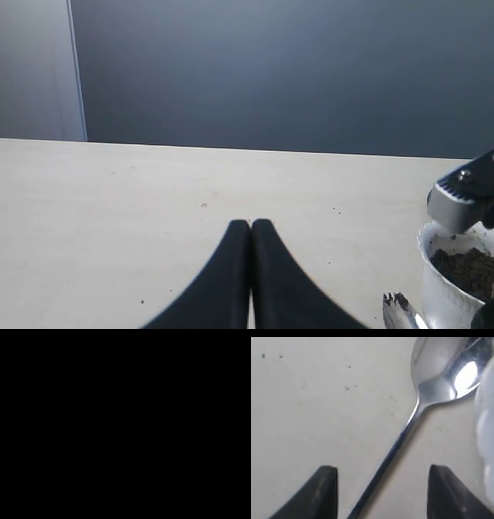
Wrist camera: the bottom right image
forward fingertip travel left to the spoon @ [447, 364] = 0.06 m.
sideways and up-down end effector shift to the spoon @ [447, 364] = Right: 0.03 m, up: 0.03 m.
